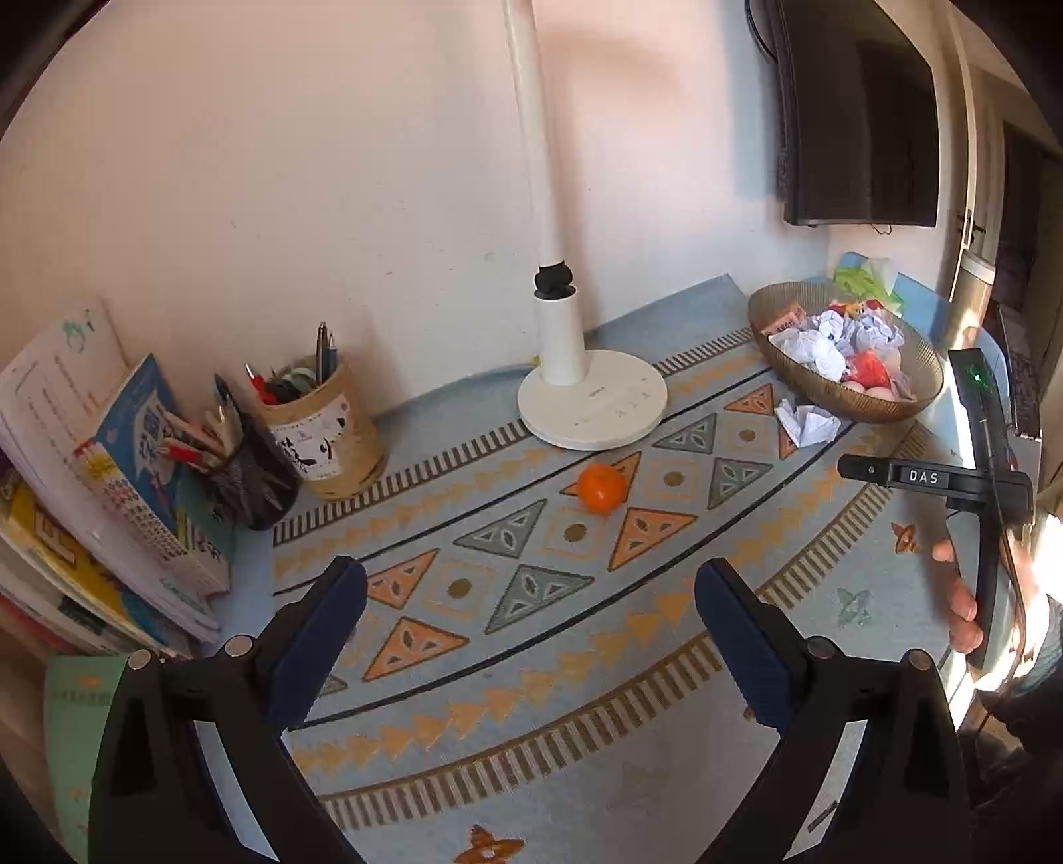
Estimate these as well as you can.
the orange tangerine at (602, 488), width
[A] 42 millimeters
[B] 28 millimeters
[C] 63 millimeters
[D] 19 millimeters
A
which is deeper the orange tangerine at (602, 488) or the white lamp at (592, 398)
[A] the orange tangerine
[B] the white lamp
B
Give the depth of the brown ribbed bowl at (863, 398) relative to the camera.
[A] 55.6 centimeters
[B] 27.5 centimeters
B
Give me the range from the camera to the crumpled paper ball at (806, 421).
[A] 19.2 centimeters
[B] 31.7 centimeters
B
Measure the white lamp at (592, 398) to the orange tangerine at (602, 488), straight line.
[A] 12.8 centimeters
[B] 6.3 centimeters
A
